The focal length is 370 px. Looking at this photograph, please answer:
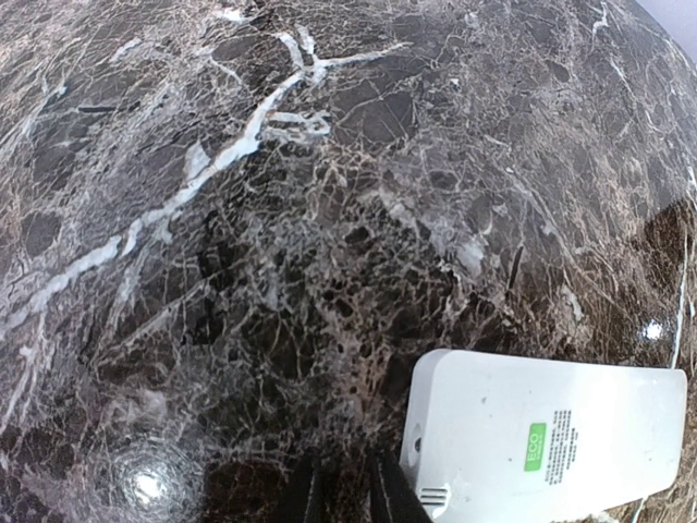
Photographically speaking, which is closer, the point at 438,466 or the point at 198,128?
the point at 438,466

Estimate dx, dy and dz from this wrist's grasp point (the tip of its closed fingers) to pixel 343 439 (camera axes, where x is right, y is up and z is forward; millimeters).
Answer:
(-1, 3, 7)

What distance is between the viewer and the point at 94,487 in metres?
0.081

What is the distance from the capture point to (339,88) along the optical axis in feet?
0.423

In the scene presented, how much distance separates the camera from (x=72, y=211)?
100 mm

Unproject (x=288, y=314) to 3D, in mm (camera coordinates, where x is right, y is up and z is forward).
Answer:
(-15, -15, 106)

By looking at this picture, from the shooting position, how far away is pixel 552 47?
0.169 metres

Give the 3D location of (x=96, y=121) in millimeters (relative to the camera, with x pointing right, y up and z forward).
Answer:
(-88, 51, 109)

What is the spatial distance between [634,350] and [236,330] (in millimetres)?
163

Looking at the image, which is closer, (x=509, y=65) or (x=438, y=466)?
(x=438, y=466)

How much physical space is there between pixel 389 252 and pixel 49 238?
0.112m

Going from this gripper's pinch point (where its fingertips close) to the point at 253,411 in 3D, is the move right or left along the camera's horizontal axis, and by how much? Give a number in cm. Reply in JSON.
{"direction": "left", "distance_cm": 2.6}

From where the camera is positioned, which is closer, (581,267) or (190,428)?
(190,428)

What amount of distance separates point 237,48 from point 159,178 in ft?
0.204

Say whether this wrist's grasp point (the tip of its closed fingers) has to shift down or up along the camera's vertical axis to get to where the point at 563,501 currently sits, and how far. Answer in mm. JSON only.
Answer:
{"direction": "down", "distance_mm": 22}

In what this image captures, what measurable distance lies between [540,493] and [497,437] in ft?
0.089

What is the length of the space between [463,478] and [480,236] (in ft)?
0.259

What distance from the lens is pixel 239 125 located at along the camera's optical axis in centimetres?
11.8

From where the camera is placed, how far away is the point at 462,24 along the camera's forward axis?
155 mm

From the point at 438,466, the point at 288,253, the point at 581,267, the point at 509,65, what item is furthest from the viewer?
the point at 509,65

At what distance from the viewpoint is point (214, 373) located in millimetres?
97

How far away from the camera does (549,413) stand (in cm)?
9.5

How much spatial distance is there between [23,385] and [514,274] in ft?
0.556

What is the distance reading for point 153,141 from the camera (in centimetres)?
11.1

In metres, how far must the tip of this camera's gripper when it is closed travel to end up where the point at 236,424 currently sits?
0.032

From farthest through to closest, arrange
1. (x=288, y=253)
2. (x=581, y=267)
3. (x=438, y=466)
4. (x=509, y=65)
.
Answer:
(x=509, y=65) → (x=581, y=267) → (x=288, y=253) → (x=438, y=466)

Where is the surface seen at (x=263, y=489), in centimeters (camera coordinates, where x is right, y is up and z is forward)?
(-2.2, -6.4, 9.1)
